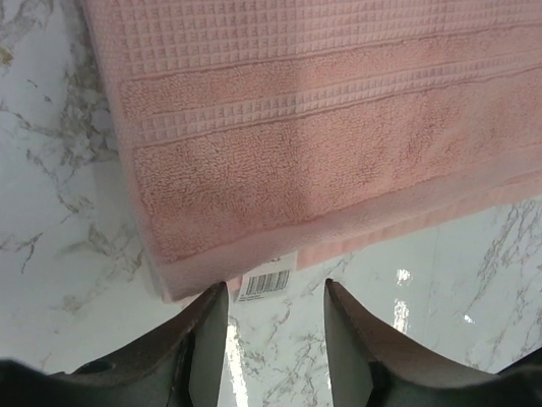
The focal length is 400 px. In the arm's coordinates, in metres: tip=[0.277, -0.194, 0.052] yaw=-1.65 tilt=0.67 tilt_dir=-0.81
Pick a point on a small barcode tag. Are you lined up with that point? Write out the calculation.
Small barcode tag: at (264, 283)
Going straight down, the gripper lands at: (249, 268)
Error right in the image ~ 0.015 m
Error up in the image ~ -0.019 m
Image right, in the arm's axes = (cos(yaw), sin(yaw)) = (cos(-1.65), sin(-1.65)) = (-0.079, -0.997)
Image up, in the arm's axes = (-sin(yaw), cos(yaw)) = (0.997, -0.079)
Move = error right * image right + error up * image up = 0.015 * (-0.079, -0.997) + (-0.019) * (0.997, -0.079) = (-0.020, -0.013) m
Goal = tip + move = (0.277, -0.194) + (-0.020, -0.013) = (0.257, -0.207) m
Distance to move = sqrt((-0.020)**2 + (-0.013)**2) = 0.024 m
Lined up (within 0.02 m)? 0.024 >= 0.02, so no
